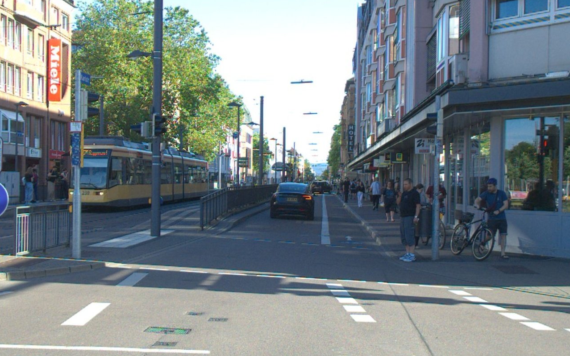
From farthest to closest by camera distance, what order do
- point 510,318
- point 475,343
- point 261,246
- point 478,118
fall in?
1. point 478,118
2. point 261,246
3. point 510,318
4. point 475,343

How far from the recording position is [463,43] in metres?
21.1

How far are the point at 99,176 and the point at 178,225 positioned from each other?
11.7 m

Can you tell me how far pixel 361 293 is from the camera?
10744mm

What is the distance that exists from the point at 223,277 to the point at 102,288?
2339 millimetres

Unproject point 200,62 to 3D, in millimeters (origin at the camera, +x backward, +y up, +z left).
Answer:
(-78888, 12131, 9252)

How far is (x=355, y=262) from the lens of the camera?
14885 mm

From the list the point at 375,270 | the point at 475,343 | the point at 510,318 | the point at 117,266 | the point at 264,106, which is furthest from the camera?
the point at 264,106

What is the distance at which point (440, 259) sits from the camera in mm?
15697

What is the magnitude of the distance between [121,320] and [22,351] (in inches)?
62.8

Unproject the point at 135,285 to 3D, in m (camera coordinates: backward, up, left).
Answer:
(-10.66, -1.53, 2.24)

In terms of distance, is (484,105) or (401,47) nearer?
(484,105)

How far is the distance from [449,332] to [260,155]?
1487 inches

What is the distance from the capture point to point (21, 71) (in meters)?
55.6

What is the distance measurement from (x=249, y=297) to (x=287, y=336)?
226 centimetres

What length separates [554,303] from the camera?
34.8 feet

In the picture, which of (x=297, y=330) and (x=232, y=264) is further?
(x=232, y=264)

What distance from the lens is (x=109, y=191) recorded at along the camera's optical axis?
1282 inches

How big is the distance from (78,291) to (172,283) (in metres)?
1.57

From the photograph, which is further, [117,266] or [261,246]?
[261,246]

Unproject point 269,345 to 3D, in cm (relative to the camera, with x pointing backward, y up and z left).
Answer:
(-703, -156, 15)

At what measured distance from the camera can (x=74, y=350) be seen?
655 centimetres

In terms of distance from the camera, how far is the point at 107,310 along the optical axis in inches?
334
